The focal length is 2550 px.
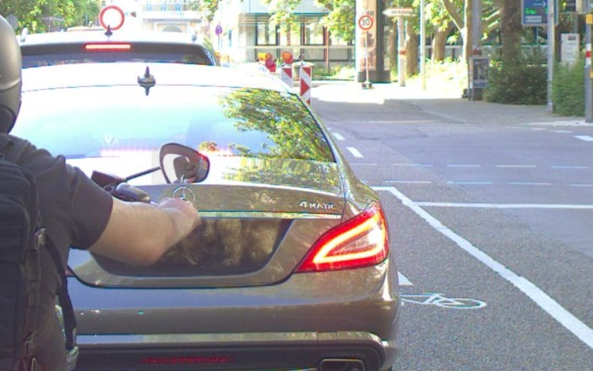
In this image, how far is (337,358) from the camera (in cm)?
924

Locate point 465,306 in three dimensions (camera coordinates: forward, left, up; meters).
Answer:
(15.12, -1.00, -0.71)

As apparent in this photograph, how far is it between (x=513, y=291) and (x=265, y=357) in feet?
23.3

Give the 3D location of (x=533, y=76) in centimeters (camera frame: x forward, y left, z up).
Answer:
(7177, -667, 305)

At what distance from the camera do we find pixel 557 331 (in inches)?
545

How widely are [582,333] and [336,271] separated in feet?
15.1

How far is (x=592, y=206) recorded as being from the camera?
82.0 feet

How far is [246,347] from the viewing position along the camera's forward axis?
29.8 feet

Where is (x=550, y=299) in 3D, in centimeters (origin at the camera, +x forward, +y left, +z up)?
(1561, -154, -69)

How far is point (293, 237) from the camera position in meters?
9.25

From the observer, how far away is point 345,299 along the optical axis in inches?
365

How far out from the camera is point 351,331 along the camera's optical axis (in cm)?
924

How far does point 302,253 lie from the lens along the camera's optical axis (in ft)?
30.4

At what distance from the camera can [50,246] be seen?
499 cm

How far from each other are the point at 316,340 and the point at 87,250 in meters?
4.11
